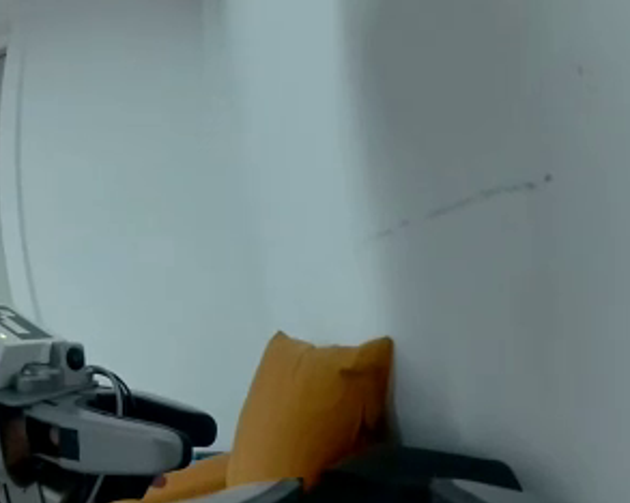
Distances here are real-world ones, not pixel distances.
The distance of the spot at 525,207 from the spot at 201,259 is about 126.6 centimetres.
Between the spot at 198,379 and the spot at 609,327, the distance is 135.9 centimetres.
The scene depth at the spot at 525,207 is 15.0 centimetres.
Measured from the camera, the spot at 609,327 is 10.6 centimetres away.
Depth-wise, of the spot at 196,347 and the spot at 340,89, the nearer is the spot at 340,89.
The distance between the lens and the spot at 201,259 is 128.4 centimetres.
